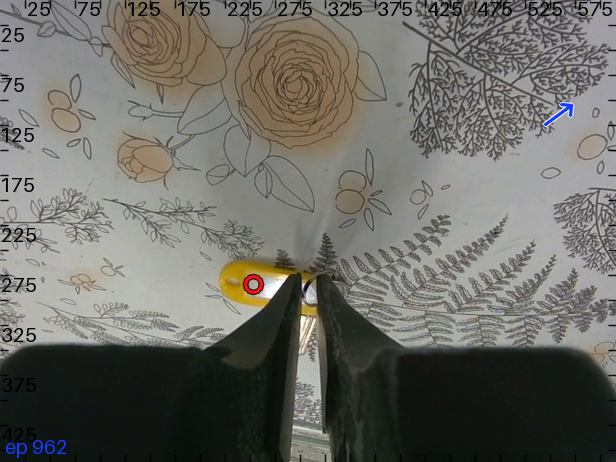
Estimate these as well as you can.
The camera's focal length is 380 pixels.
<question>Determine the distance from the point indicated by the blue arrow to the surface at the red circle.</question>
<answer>approx. 12.8 centimetres</answer>
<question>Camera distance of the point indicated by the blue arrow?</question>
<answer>approx. 11.5 centimetres</answer>
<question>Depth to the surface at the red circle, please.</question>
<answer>approx. 15.8 centimetres</answer>
